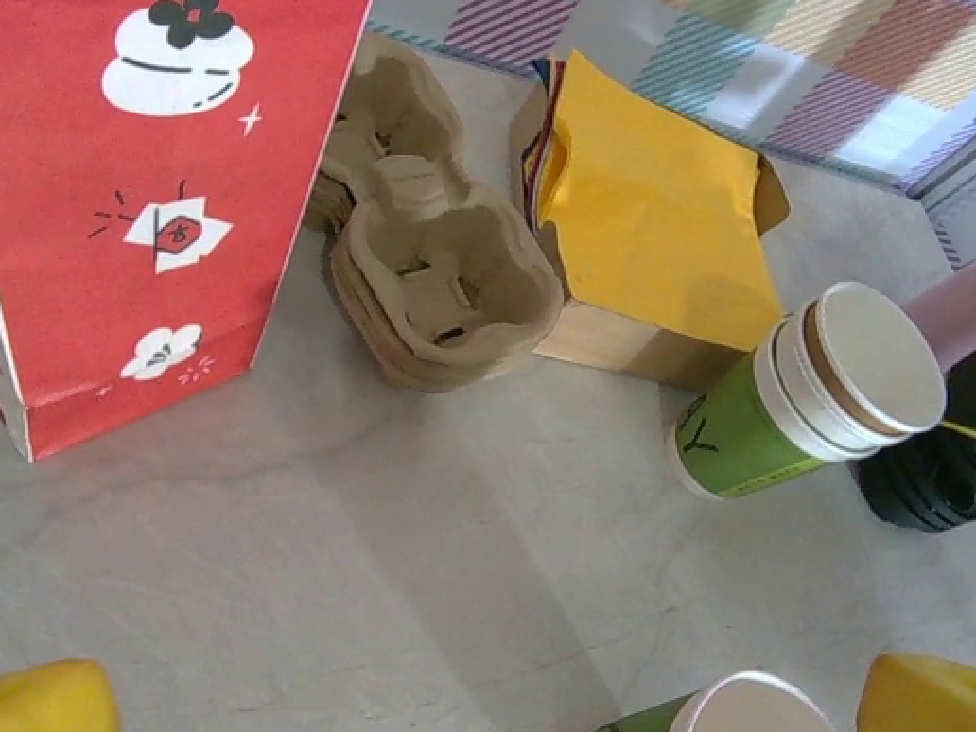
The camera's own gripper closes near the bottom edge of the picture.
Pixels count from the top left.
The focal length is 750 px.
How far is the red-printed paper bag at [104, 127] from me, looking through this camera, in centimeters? 19.5 centimetres.
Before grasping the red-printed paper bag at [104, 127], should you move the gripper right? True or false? False.
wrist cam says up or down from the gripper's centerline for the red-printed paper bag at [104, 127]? Up.
